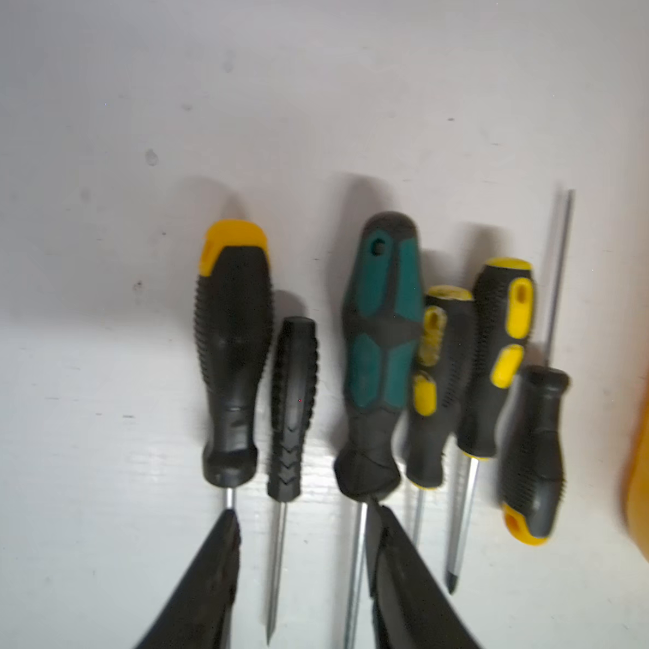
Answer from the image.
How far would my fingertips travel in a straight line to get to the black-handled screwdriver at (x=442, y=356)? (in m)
Approx. 0.081 metres.

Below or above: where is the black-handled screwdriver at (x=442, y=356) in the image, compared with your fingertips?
Above.

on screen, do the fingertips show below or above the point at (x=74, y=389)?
Below.

